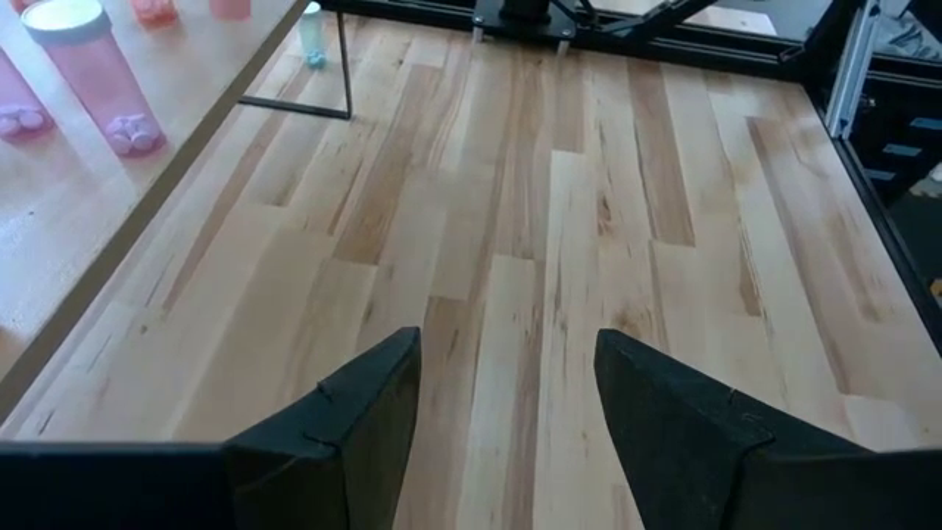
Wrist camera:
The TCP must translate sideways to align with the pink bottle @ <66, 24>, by 16cm left.
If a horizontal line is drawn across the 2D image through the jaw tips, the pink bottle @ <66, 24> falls above it.
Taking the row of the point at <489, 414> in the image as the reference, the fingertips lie above it.
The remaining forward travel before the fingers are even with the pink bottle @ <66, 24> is 10cm.
